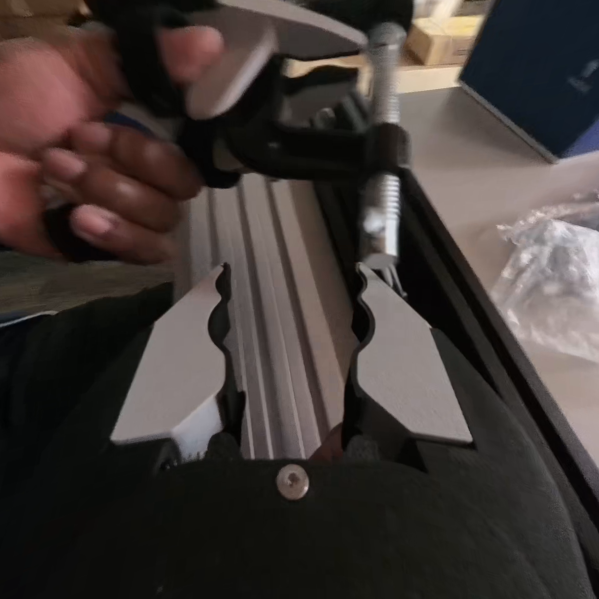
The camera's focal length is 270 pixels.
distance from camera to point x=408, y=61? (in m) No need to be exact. 1.84 meters
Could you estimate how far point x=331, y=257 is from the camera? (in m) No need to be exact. 0.27 meters
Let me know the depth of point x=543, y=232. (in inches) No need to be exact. 9 inches
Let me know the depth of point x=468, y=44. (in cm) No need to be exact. 172 centimeters
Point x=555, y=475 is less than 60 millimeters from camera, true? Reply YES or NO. NO
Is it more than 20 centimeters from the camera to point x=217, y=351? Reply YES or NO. NO
